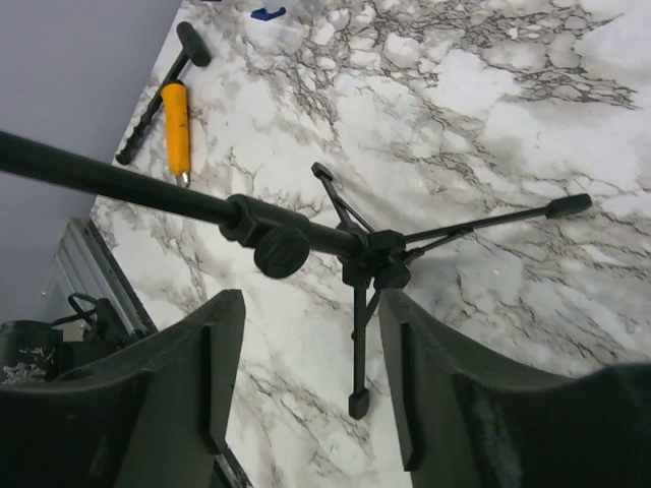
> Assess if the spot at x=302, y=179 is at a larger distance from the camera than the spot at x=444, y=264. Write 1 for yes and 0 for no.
1
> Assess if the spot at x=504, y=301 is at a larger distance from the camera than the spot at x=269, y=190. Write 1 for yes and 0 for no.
0
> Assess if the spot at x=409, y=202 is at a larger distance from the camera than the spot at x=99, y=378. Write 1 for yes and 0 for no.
1
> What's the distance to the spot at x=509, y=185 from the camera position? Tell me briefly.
The spot at x=509, y=185 appears at a camera distance of 248 millimetres.
